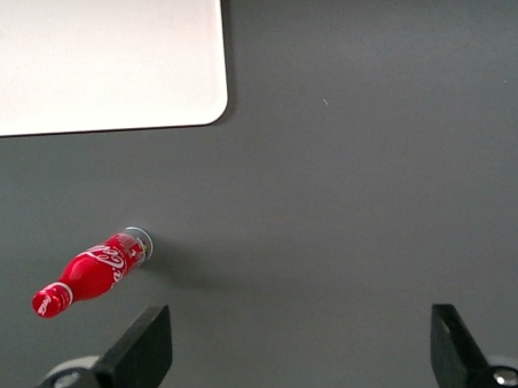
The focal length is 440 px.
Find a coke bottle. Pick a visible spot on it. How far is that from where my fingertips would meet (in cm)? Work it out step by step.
Where the fingertips would meet: at (296, 312), depth ≈ 15.5 cm
Coke bottle: at (101, 266), depth ≈ 48.1 cm
Ahead = object depth − fingertip depth = 48.1 − 15.5 = 32.6 cm
Right of the fingertips ≈ -23.4 cm
Down from the fingertips ≈ 6.2 cm
Straight-line distance = √(ahead² + right² + down²) = √(32.6² + (-23.4)² + 6.2²) = 40.6 cm
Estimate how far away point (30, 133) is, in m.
0.576
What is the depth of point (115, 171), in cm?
58.3
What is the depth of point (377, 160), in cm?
57.9
